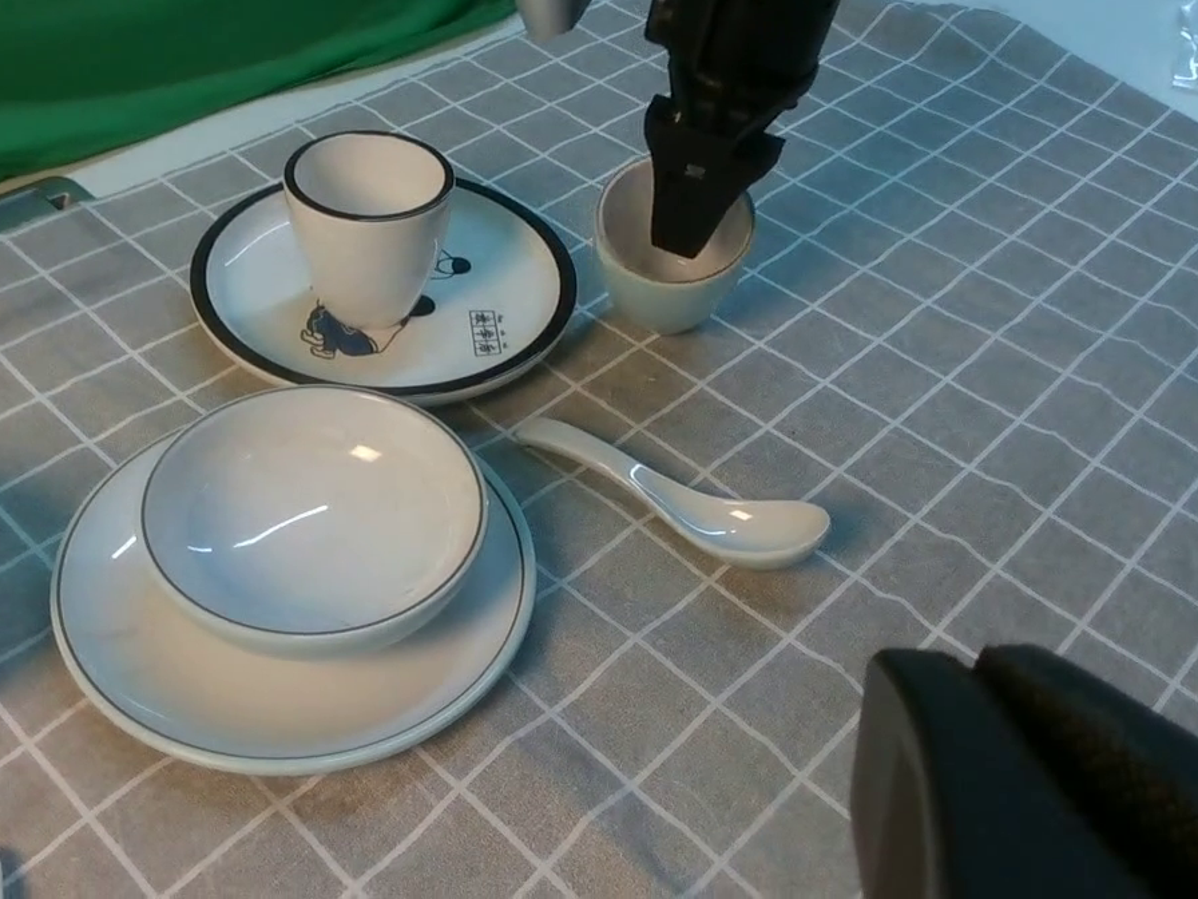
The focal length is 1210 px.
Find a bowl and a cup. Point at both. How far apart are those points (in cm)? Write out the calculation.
Bowl: pixel (316, 488), depth ≈ 48.4 cm
Cup: pixel (369, 181), depth ≈ 56.9 cm
Gap across the image ≈ 14.2 cm
Depth gap = 56.9 − 48.4 = 8.5 cm
Total distance = √(gap across the image² + depth gap²) = √(14.2² + 8.5²) = 16.5 cm
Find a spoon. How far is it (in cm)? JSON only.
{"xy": [756, 535], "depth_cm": 50.1}
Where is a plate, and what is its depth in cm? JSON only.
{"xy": [494, 308], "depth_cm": 60.9}
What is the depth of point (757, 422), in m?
0.570
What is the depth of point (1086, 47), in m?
0.883
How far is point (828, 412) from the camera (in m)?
0.578
